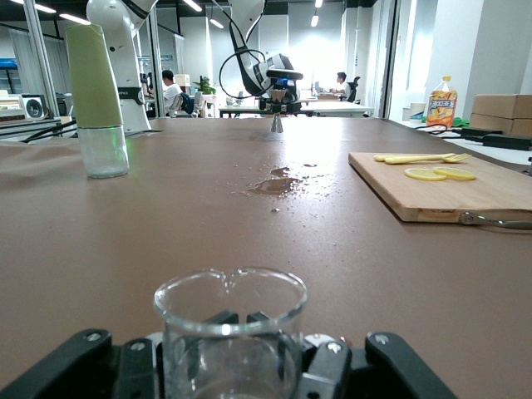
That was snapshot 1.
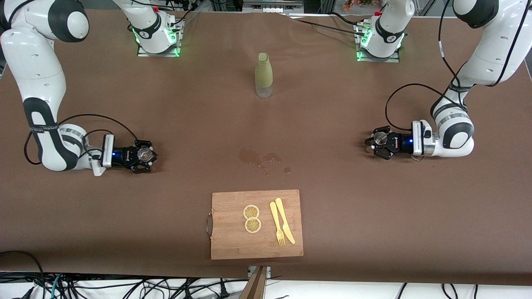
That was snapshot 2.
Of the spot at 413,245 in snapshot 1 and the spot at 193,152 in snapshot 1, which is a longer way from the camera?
The spot at 193,152 in snapshot 1.
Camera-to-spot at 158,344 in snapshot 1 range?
115mm.
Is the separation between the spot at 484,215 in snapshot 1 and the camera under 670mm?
Yes.
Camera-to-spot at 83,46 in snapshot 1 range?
486mm.
